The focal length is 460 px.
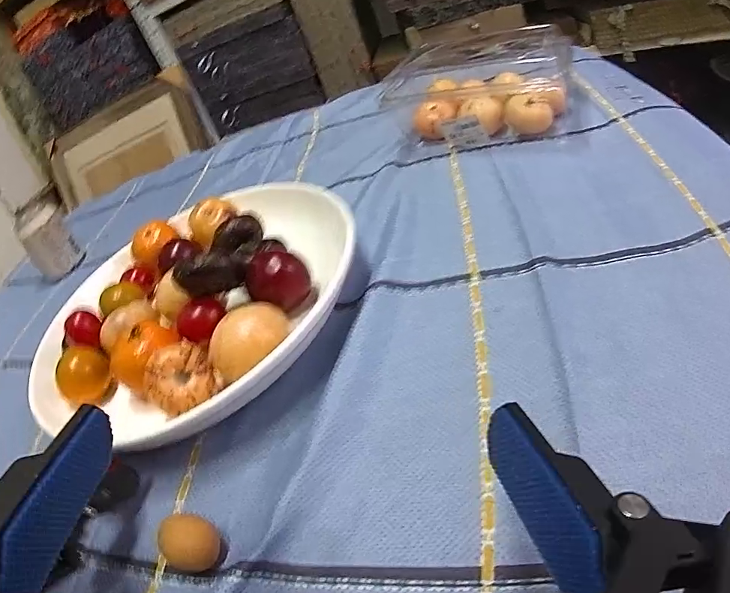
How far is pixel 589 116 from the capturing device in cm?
35.5

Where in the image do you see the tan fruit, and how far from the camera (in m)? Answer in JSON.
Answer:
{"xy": [189, 541], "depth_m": 0.166}

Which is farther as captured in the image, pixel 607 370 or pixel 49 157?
pixel 49 157

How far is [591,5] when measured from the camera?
3.160 ft

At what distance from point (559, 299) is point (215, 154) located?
1.733 feet

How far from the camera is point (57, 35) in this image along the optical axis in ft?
3.890

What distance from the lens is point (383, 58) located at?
4.084ft

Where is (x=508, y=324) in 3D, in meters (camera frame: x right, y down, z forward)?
(0.074, 0.015, 0.230)

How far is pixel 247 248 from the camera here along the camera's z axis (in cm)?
30.9

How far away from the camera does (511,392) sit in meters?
0.200

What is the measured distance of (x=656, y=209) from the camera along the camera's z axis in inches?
9.74

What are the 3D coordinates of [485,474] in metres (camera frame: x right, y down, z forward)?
(0.051, 0.073, 0.176)

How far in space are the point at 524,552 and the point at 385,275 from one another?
18.6 cm

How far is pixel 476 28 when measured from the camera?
1.109 meters

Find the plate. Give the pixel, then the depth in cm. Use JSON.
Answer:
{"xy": [343, 236], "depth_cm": 27.7}

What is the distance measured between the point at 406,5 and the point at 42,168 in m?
1.412

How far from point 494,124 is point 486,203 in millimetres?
101

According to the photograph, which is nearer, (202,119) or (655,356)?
(655,356)

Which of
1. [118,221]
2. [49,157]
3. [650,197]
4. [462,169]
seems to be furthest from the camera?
[49,157]
